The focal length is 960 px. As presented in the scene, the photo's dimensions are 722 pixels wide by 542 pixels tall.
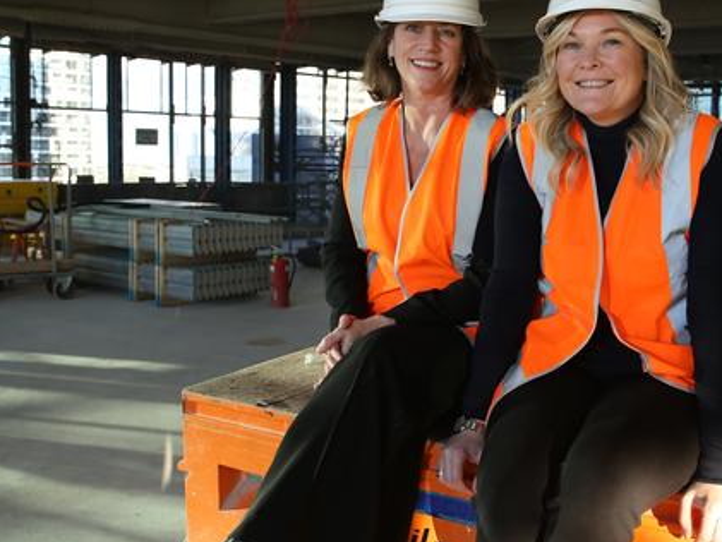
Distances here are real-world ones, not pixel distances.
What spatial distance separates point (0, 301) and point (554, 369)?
10555 mm

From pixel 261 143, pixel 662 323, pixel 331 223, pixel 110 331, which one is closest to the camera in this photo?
pixel 662 323

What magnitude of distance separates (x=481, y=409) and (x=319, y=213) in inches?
808

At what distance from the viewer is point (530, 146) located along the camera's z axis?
275 centimetres

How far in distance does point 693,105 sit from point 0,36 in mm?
17862

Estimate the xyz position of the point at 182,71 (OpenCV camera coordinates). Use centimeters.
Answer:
(-407, -457, 2215)

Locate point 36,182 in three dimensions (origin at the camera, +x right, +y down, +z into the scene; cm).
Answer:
(-457, -125, 1383)

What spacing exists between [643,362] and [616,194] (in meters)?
0.46

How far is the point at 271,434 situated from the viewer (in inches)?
117

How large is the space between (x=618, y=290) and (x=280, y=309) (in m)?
9.21

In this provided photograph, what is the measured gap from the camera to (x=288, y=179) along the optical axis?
24.3 metres

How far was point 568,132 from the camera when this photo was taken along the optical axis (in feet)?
8.84

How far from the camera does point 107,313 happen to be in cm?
1115

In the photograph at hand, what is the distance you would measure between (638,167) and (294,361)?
168 centimetres

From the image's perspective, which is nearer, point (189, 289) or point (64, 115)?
point (189, 289)

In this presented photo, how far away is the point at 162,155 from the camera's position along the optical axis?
73.0 ft

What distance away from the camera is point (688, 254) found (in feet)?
8.17

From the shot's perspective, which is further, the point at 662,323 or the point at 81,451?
the point at 81,451

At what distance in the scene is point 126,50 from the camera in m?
20.7

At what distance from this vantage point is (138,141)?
849 inches

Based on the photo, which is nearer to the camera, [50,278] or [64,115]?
[50,278]

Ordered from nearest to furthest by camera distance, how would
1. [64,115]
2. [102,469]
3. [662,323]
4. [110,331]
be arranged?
1. [662,323]
2. [102,469]
3. [110,331]
4. [64,115]

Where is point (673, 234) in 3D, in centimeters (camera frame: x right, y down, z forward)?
(82, -10, 249)
